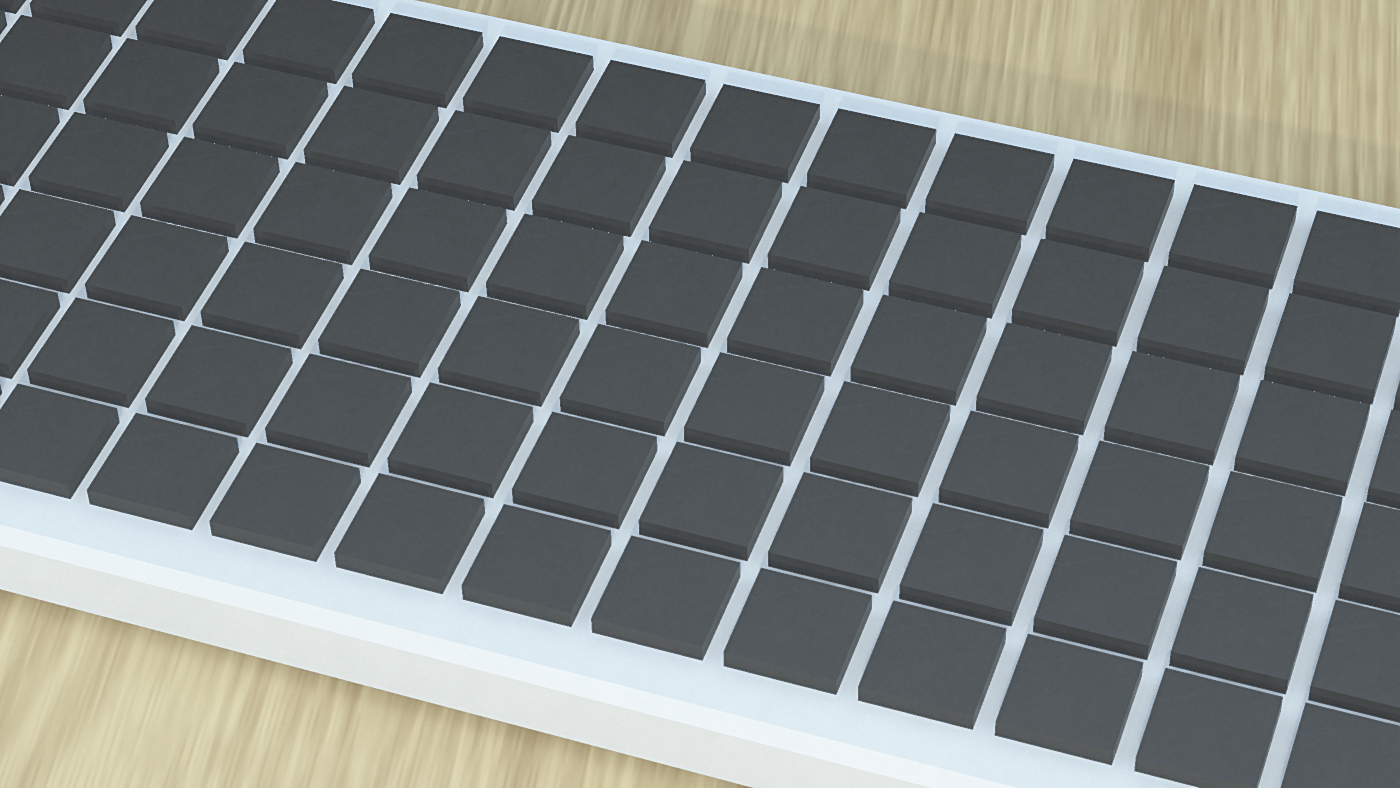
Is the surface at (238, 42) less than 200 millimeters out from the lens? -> no
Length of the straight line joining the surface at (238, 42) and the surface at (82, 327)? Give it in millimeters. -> Roughly 70 millimeters.
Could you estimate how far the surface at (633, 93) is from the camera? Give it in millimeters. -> Close to 554 millimeters.
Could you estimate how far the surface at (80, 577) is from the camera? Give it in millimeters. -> It's 495 millimeters away.
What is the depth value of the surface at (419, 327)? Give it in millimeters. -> I'd say 518 millimeters.
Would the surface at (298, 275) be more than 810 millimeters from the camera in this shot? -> no
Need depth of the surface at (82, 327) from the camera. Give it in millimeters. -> Around 520 millimeters.
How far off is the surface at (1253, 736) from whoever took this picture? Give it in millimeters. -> Somewhere near 462 millimeters.
